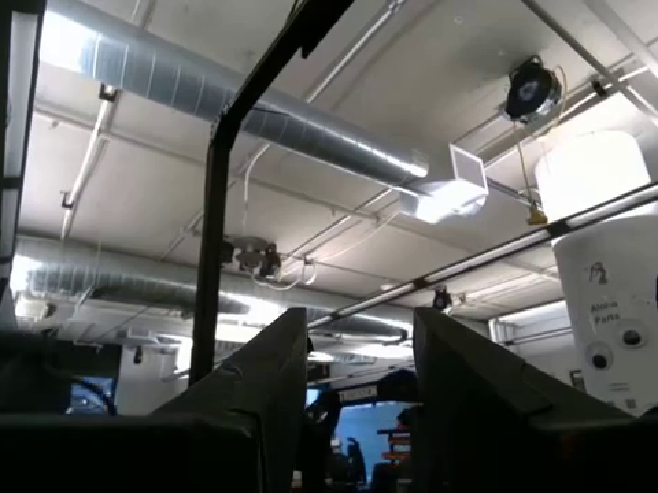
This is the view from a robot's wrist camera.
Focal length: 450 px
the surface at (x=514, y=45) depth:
6.6 ft
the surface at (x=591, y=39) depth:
6.4 ft
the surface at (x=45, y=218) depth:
10.4 ft
